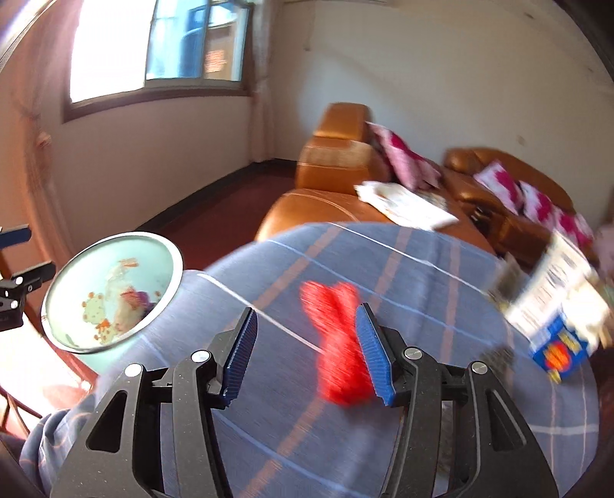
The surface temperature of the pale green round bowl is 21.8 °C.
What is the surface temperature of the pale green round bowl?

The bowl's surface temperature is 21.8 °C.

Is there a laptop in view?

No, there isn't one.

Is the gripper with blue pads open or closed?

It is open.

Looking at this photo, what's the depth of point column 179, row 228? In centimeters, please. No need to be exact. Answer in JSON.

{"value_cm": 144}

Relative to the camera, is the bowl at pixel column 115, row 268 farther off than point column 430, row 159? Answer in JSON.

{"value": false}

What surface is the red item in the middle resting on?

A table with a blue checked cloth.

